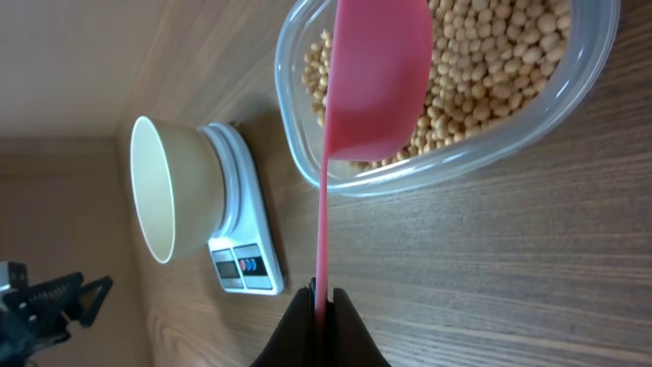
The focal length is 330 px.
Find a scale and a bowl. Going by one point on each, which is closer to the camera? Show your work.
Scale: pixel (240, 249), depth ≈ 40.2 cm
Bowl: pixel (420, 171), depth ≈ 14.9 cm
Depths: 14.9 < 40.2
Answer: bowl
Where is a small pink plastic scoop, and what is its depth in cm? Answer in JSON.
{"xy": [383, 27], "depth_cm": 11.0}
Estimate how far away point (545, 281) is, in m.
0.18
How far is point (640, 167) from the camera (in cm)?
14.3
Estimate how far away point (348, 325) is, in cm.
6.9
